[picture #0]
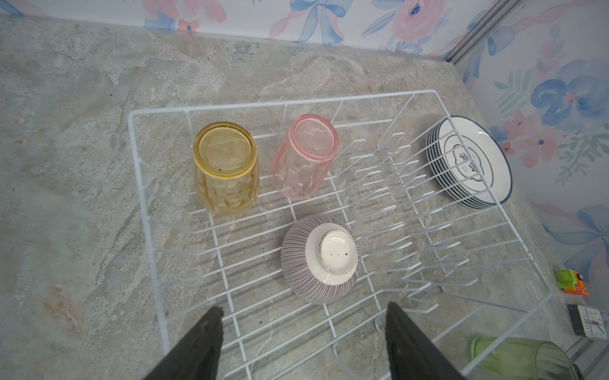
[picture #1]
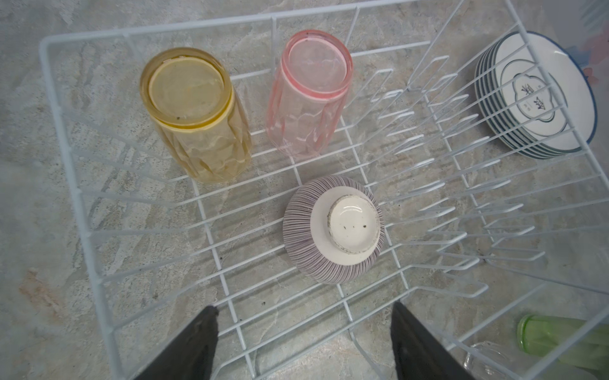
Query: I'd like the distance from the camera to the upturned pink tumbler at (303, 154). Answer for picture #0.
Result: 24.7cm
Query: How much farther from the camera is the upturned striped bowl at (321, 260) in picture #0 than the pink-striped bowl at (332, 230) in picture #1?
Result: 5.6cm
